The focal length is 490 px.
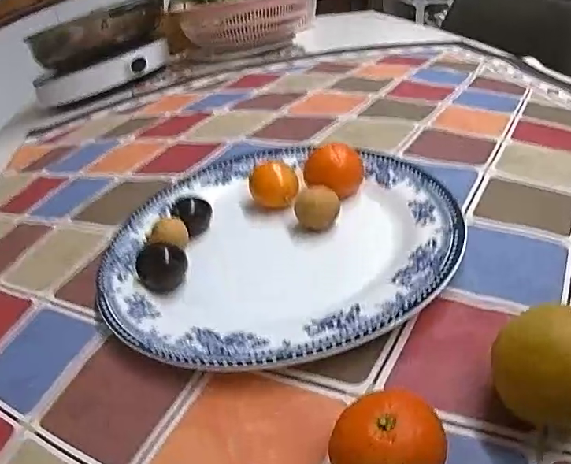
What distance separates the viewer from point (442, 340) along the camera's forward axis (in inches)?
8.19

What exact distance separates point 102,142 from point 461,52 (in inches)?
21.30

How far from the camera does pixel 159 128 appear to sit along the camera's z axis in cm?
52.9

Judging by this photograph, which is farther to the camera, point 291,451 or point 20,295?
point 20,295

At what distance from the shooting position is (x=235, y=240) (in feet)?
0.980

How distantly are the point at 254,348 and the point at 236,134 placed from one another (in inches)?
11.76

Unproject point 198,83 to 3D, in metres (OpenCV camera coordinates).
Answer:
(-0.133, -0.218, 0.680)

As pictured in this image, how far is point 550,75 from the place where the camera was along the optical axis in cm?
59.5

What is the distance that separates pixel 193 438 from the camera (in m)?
0.186

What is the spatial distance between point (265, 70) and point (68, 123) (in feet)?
0.967

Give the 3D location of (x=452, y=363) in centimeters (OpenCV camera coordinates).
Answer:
(7.2, 5.6, 19.6)

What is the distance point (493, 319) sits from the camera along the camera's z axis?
0.215m

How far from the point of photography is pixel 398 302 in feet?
0.710

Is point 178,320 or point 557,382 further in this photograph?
point 178,320

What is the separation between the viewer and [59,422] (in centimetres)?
20.4

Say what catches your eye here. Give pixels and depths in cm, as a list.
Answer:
- yellow pear (550, 365): 14.1 cm
- pot (101, 52): 72.0 cm
- blue-rimmed white plate (275, 328): 22.0 cm

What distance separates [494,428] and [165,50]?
0.807m

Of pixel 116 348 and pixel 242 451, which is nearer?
pixel 242 451
